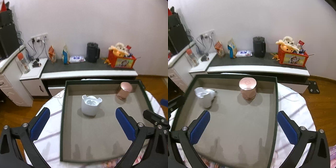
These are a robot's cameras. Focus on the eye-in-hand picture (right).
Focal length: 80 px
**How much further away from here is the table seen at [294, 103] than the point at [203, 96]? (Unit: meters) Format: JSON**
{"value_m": 0.030}

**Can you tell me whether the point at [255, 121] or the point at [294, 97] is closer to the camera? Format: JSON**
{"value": "point at [255, 121]"}

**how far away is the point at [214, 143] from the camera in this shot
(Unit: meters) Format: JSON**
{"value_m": 0.149}

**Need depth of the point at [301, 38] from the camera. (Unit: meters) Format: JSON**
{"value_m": 0.733}

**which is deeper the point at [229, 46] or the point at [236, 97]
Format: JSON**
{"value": "point at [229, 46]"}

